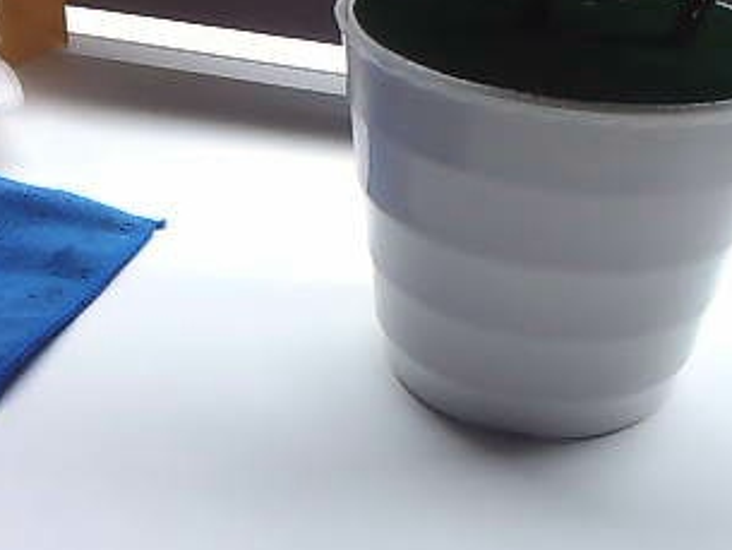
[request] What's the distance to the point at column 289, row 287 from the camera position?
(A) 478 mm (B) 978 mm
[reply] A
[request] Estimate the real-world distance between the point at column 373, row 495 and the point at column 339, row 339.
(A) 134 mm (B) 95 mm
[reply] B
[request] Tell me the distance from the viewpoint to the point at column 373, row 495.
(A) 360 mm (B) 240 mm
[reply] A
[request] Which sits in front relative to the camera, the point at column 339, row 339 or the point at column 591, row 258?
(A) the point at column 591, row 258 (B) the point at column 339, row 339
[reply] A
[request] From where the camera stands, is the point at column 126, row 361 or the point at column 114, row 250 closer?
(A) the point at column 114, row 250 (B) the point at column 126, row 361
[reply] B
